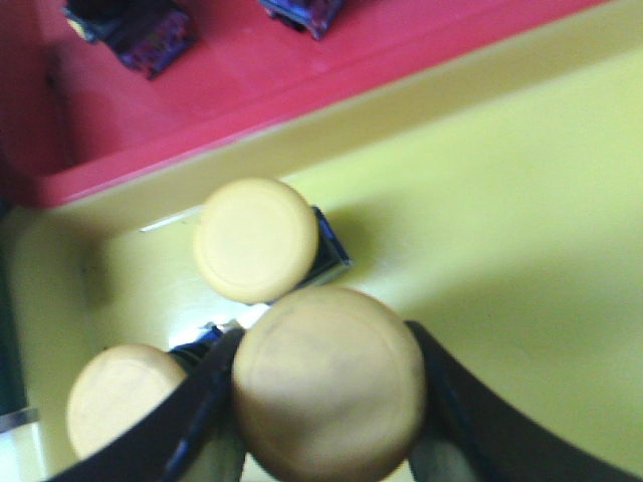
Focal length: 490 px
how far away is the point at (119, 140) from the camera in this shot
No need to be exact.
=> 0.25 metres
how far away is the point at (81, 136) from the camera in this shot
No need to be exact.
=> 0.25 metres
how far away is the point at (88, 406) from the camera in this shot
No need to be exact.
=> 0.15 metres
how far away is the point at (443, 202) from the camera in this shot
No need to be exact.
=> 0.22 metres
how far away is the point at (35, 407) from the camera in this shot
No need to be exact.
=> 0.18 metres
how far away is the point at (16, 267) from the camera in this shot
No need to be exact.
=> 0.20 metres
